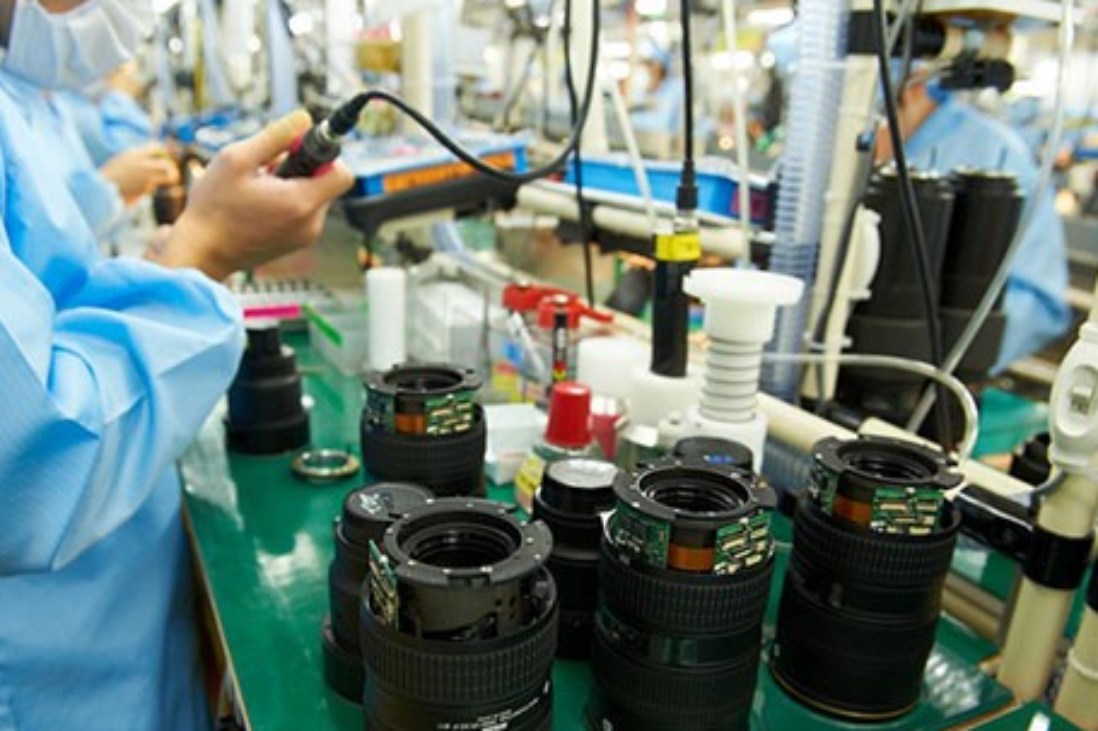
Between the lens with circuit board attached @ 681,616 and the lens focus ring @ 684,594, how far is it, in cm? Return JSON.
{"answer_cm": 1.1}
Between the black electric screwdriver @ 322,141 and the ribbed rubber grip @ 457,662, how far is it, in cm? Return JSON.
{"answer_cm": 41.9}
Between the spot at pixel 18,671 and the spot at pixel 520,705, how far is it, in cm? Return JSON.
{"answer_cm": 33.4}
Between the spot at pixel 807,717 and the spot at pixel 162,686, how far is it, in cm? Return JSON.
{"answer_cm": 41.7}
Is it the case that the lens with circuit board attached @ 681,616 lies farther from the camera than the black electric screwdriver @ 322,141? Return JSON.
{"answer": false}
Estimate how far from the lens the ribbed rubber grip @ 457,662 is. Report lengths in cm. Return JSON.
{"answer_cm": 43.0}
